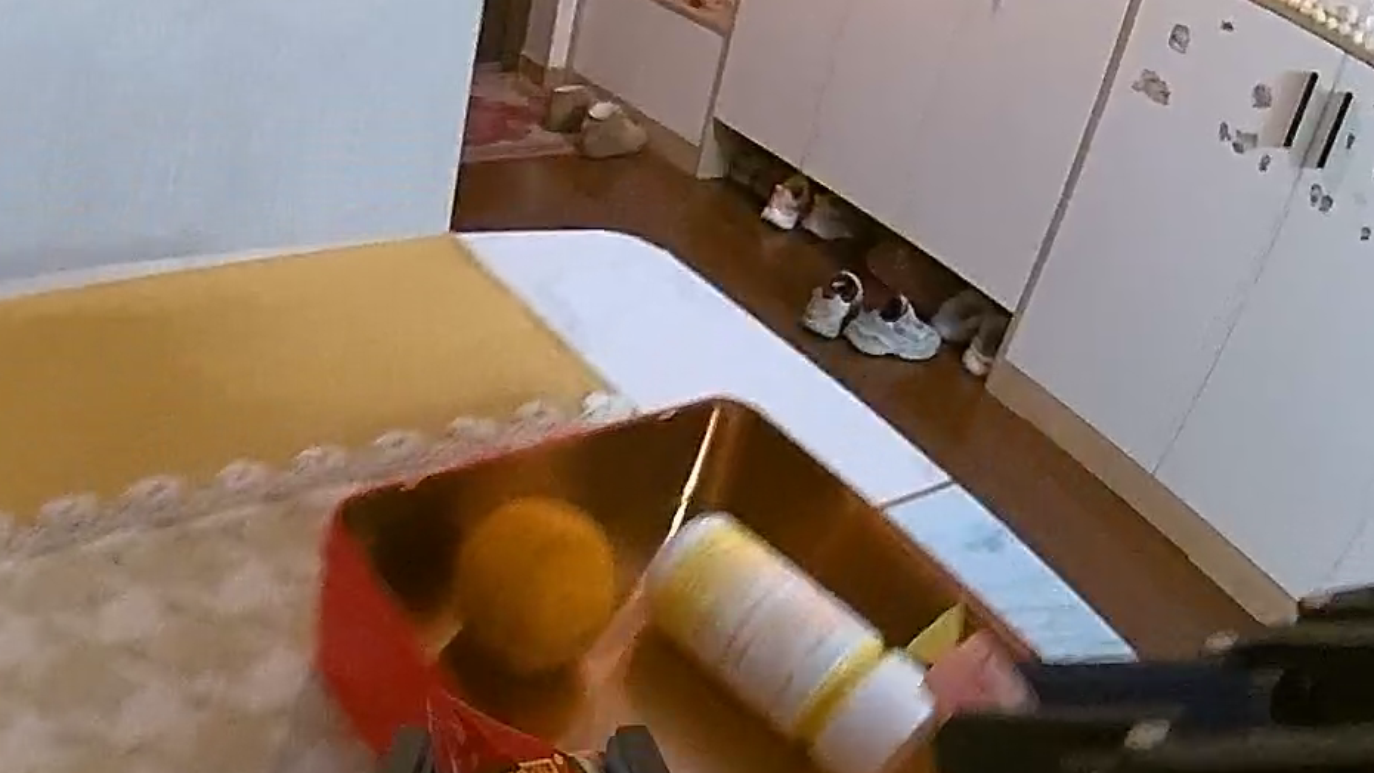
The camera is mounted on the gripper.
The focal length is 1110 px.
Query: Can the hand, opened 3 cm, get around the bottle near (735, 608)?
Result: no
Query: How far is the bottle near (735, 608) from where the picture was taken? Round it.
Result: About 35 cm from the camera.
